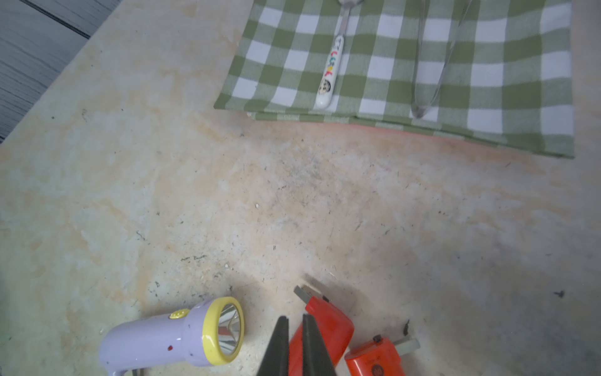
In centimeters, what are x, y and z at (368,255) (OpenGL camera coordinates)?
(6.3, -4.5, -18.3)

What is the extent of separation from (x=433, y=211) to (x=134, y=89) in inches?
15.44

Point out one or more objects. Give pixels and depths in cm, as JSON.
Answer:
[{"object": "red flashlight", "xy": [328, 329], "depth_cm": 15.1}]

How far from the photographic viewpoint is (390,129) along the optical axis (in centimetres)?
20.5

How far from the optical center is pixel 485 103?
0.183m

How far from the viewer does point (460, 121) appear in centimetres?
18.4

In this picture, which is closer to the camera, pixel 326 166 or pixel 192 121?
pixel 326 166

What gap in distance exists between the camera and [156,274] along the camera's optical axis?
220 mm

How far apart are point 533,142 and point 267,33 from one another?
272 mm

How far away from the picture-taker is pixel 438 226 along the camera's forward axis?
0.582 feet

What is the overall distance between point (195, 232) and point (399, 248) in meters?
0.199

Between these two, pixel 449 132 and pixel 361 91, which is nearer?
pixel 449 132

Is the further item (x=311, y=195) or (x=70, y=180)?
(x=70, y=180)

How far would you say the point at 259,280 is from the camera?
19.8 cm

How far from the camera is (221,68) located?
0.270m

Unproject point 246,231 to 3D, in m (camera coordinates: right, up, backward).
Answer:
(-0.051, -0.029, -0.212)

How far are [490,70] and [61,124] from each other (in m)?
0.528

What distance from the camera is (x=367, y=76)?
8.38 inches
